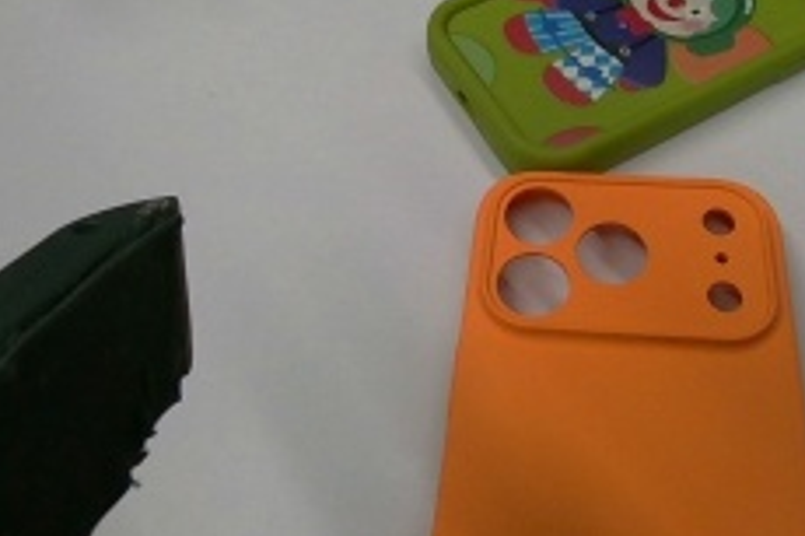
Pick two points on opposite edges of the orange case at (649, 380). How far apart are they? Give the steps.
Physical size ≈ 7.3 cm
Endpoints: (456, 380), (799, 380)
Size in pixels = 799 - 456 = 343 px
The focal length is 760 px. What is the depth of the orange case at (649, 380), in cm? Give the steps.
Depth = focal length · physical size / size in pixels = 760 · 7.3 / 343 = 16.2 cm
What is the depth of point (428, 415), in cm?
17.5
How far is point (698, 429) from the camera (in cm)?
15.6
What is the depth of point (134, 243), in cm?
7.7
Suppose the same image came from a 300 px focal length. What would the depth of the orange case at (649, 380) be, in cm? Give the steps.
Depth = focal length · physical size / size in pixels = 300 · 7.3 / 343 = 6.4 cm
